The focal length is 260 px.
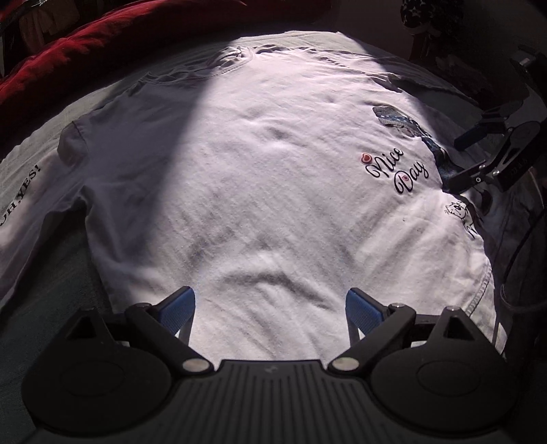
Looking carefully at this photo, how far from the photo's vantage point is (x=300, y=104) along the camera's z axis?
260 millimetres

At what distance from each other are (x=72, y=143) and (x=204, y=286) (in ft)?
0.827

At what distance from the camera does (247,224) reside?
6.87 inches

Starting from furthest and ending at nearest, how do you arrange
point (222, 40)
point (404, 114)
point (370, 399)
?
1. point (222, 40)
2. point (404, 114)
3. point (370, 399)

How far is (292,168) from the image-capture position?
0.203 m

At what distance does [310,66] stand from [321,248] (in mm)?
331

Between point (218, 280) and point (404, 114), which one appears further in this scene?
point (404, 114)

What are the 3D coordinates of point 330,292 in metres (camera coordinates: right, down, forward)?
(0.036, 0.038, 0.151)

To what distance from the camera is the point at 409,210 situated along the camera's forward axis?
0.187m

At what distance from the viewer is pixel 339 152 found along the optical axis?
217 millimetres

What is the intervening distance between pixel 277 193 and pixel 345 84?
0.239 meters

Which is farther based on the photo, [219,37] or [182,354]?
[219,37]

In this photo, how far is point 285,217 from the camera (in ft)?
0.586

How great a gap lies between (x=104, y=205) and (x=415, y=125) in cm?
35.1

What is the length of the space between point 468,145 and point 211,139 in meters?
0.315

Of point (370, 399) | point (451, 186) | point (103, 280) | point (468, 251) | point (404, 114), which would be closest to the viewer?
point (370, 399)

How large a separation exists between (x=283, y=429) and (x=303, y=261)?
0.409ft

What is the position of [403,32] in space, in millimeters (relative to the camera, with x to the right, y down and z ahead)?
(805, -1208, 1034)

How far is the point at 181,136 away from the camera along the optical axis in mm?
225

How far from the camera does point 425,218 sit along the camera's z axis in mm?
184

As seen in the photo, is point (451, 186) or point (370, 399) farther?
point (451, 186)

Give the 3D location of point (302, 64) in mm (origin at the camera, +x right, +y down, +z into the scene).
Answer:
(51, -270, 349)

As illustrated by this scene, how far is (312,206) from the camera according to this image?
7.26 inches
